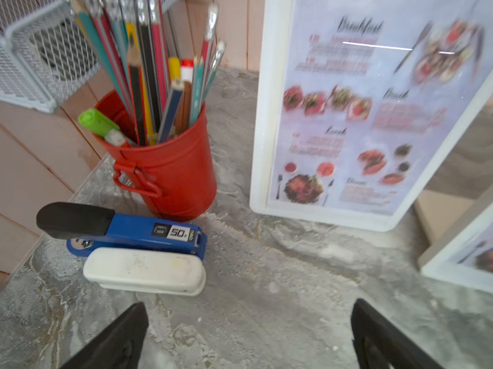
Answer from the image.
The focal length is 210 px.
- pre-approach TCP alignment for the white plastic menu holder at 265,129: Right by 16 mm; up by 49 mm.
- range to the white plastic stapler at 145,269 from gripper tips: 125 mm.
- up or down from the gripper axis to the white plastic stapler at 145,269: Down.
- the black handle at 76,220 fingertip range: 184 mm.
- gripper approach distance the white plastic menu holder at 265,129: 130 mm.
